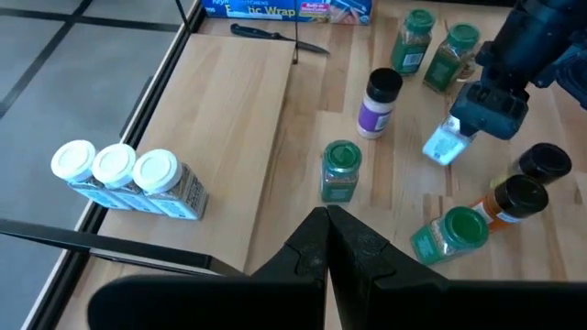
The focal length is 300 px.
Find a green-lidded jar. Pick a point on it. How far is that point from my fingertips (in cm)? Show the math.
Where the fingertips would meet: at (323, 219), depth: about 11.0 cm
Green-lidded jar: at (341, 171), depth: about 33.7 cm
Ahead = object depth - fingertip depth = 33.7 - 11.0 = 22.7 cm
Right of the fingertips: about 4.2 cm
Down from the fingertips: about -1.4 cm
Distance = sqrt(ahead^2 + right^2 + down^2) = sqrt(22.7^2 + 4.2^2 + (-1.4)^2) = 23.1 cm
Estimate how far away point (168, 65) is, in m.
0.543
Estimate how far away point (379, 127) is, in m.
0.451
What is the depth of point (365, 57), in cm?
56.4
